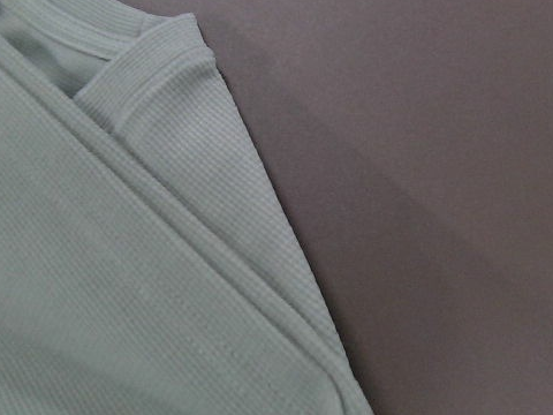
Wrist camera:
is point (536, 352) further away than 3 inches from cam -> yes
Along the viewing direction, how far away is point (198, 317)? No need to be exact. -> 8 inches
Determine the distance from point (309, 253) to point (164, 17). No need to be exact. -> 4 inches
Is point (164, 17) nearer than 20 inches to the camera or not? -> yes
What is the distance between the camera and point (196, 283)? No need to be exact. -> 8 inches
